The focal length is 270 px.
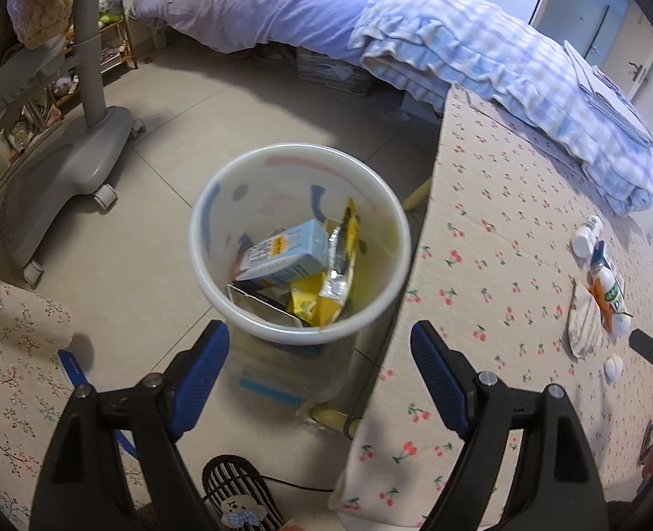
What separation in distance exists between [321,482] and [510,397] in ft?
1.55

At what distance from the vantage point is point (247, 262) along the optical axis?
313 millimetres

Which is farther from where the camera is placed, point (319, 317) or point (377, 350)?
point (377, 350)

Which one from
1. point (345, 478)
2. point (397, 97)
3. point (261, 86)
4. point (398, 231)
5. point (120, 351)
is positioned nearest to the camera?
point (345, 478)

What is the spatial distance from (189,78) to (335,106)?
626mm

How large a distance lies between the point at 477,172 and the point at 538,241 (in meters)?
0.11

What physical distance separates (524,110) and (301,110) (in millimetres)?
641

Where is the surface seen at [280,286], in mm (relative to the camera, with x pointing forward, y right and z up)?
(316, -54, -25)

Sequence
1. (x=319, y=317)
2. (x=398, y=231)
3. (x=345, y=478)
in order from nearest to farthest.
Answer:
1. (x=345, y=478)
2. (x=319, y=317)
3. (x=398, y=231)

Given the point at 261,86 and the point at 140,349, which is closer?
the point at 140,349

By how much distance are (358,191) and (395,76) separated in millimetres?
411

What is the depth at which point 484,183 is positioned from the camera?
10.27 inches

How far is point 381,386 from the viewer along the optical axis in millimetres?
166

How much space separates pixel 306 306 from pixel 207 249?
0.423ft

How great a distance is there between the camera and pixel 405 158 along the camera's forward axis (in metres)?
0.71

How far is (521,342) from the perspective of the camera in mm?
189

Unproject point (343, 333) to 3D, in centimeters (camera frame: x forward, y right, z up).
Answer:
(18.7, 1.2, -4.8)

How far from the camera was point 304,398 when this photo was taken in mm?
324

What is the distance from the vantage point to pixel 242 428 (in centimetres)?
39.7

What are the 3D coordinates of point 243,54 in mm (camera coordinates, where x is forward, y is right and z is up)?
(851, -348, 895)

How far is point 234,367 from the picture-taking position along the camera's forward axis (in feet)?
1.08

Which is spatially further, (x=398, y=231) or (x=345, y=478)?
(x=398, y=231)

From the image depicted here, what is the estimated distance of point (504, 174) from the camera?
277mm
